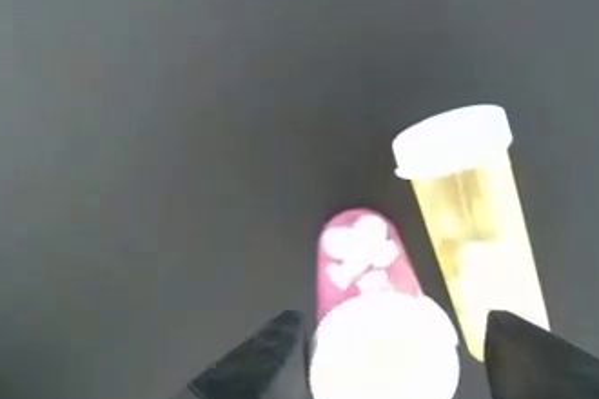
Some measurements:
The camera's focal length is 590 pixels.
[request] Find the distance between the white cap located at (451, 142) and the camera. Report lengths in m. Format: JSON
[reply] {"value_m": 0.128}
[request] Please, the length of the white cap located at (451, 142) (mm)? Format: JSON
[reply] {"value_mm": 26}
